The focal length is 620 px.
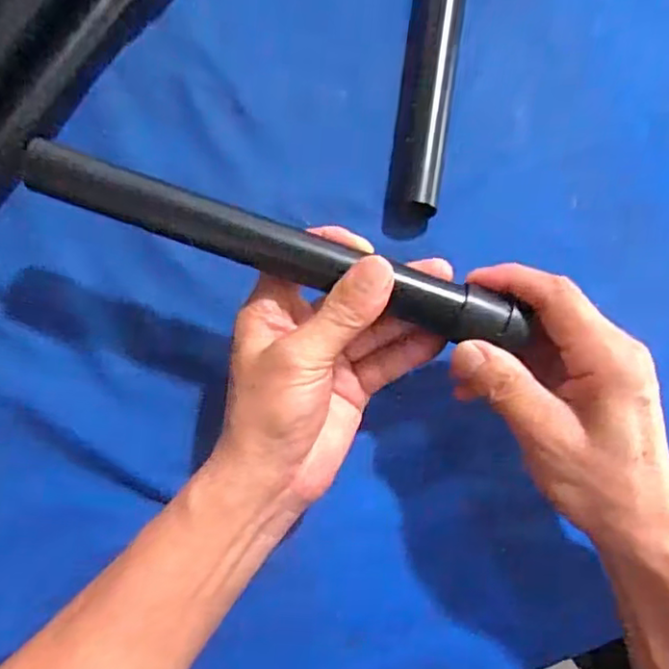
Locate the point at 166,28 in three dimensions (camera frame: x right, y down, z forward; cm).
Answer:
(-9.9, -17.3, 39.4)

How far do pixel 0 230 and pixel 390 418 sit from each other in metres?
0.247

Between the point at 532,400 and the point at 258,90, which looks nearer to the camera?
the point at 532,400

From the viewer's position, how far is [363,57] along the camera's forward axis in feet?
1.339

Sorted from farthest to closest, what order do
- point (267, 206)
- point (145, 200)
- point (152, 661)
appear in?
point (267, 206) > point (145, 200) > point (152, 661)

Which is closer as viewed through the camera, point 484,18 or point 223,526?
point 223,526

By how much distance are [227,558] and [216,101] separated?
0.863ft

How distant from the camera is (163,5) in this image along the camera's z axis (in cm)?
39.3

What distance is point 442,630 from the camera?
0.341 m

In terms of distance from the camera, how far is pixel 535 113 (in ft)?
1.314

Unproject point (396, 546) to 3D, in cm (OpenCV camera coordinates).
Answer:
(3.6, 12.6, 35.2)

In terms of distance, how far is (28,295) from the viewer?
0.359 meters

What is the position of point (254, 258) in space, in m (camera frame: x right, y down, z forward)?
(-0.041, -0.036, 0.328)

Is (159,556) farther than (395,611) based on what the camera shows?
No

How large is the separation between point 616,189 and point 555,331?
0.155 metres

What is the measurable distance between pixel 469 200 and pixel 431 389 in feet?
0.384

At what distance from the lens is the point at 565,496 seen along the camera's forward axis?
0.276m

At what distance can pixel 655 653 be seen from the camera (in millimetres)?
284

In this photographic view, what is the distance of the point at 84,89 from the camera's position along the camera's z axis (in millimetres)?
376

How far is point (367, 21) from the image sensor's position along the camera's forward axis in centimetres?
41.5

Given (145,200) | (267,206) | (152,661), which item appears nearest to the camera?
(152,661)

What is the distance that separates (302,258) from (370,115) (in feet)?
0.396
